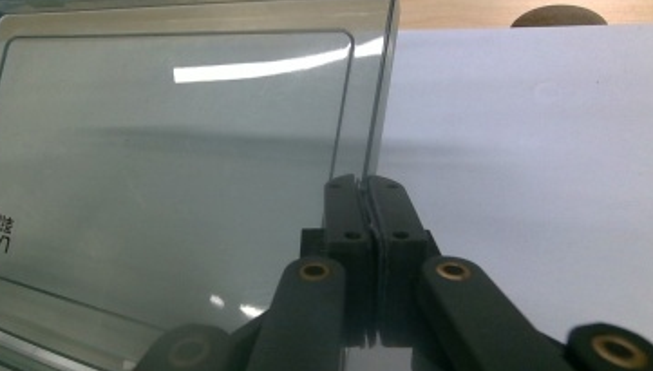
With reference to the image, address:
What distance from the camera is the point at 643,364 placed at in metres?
0.052

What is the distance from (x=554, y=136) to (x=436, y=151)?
0.048m

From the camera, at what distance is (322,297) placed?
63 millimetres

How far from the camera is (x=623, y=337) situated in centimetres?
5.7

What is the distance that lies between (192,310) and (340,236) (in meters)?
0.112

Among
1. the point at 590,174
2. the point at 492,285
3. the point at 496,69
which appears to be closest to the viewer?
the point at 492,285

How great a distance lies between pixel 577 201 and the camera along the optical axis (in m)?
0.146

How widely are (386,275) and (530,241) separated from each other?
0.090 metres

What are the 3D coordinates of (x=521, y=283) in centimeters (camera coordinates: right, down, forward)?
(6.8, 3.4, 13.7)

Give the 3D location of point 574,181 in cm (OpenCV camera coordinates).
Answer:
(9.5, -0.1, 15.0)

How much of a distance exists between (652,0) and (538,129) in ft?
0.418

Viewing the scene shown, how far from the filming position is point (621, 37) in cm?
18.0

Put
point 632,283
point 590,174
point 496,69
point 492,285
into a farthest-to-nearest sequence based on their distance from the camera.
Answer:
point 496,69 → point 590,174 → point 632,283 → point 492,285

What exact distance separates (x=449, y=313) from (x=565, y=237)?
0.105 m

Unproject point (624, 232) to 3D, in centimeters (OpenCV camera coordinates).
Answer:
(10.5, 1.6, 13.7)

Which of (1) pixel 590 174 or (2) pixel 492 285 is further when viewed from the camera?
(1) pixel 590 174

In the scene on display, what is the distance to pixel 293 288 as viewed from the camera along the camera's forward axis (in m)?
0.065

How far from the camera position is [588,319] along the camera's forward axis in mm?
126

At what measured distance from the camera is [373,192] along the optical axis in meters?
0.099

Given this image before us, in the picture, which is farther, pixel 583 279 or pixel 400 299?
pixel 583 279

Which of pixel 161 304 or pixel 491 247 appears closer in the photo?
pixel 491 247

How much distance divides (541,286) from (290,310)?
0.360ft

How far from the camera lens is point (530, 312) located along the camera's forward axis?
0.431 feet
